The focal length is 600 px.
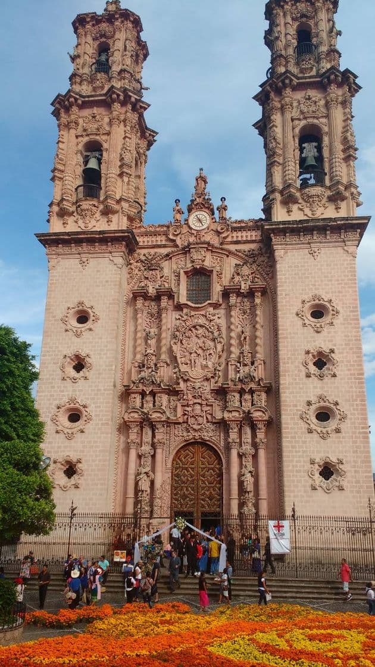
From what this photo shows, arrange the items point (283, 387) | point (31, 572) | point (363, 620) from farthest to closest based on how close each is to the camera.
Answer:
point (283, 387) → point (31, 572) → point (363, 620)

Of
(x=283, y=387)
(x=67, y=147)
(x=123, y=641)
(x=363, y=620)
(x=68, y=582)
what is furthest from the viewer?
(x=67, y=147)

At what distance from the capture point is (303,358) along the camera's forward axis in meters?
24.0

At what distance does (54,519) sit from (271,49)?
26248 millimetres

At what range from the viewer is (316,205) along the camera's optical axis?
26438 millimetres

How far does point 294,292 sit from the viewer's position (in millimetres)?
25203

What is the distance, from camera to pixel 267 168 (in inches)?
1135

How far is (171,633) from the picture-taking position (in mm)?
12031

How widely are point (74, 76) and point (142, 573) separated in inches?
993

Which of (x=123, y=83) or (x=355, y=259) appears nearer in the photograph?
(x=355, y=259)

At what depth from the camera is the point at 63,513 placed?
22.9 metres

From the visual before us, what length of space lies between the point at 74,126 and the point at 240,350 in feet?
47.2

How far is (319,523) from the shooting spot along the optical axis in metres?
21.5

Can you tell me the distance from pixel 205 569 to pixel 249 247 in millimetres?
14342

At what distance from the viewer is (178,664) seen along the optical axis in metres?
9.52

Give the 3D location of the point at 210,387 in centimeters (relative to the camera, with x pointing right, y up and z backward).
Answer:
(97, -227, -2511)

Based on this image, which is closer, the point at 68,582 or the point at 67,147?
the point at 68,582

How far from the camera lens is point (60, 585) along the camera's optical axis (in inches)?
753

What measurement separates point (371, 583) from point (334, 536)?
6144 millimetres

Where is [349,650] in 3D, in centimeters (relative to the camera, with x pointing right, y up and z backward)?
(286, -559, -1053)

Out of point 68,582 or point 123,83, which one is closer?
point 68,582

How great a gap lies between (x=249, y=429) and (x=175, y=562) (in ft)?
25.2

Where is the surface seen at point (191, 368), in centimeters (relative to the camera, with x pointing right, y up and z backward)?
(17, -152, -2556)
